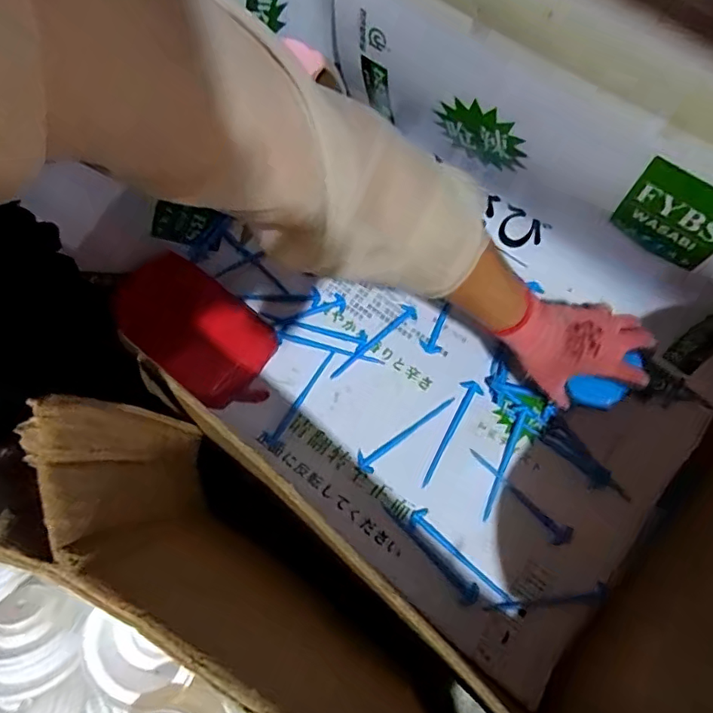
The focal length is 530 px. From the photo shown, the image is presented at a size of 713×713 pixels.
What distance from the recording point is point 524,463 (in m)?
0.604

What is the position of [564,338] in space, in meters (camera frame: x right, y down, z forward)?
(0.195, -0.017, 0.501)

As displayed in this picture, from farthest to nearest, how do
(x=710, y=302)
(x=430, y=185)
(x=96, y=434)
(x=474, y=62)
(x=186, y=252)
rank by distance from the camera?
1. (x=186, y=252)
2. (x=710, y=302)
3. (x=474, y=62)
4. (x=430, y=185)
5. (x=96, y=434)

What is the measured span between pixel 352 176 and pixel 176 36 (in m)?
0.136

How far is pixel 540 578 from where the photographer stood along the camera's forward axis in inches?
22.48

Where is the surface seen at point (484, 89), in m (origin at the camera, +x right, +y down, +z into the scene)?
(0.123, -0.257, 0.514)

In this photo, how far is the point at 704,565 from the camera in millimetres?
557

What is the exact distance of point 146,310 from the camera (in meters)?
0.607

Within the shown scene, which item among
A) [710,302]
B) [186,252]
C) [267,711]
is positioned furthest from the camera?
[186,252]

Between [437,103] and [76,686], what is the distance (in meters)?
0.587

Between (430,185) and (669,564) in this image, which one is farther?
(669,564)

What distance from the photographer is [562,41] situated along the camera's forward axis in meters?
0.443

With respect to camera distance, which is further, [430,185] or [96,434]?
[430,185]

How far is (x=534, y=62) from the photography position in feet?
1.520

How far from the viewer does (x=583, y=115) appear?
47.2 centimetres

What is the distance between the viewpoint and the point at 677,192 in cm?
45.9

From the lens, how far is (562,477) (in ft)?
1.970

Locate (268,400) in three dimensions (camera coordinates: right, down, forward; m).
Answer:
(-0.104, 0.052, 0.631)

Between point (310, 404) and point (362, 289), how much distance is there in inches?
6.19

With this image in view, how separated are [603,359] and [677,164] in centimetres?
17.8

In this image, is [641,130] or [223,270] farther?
[223,270]

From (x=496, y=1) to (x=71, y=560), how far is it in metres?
0.505

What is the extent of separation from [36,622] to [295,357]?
1.207 feet
